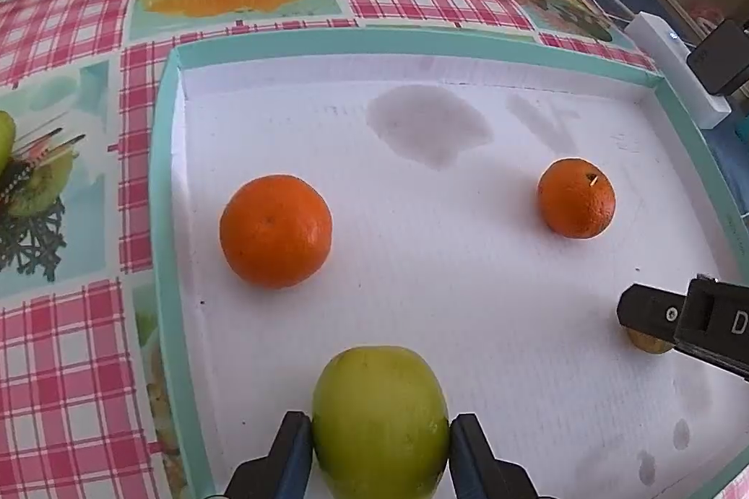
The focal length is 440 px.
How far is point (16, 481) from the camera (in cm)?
10.2
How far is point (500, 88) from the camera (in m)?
0.196
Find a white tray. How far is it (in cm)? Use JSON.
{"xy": [440, 37], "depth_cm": 16.5}
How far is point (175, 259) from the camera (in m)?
0.119
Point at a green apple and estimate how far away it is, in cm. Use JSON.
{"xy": [381, 431], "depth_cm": 9.8}
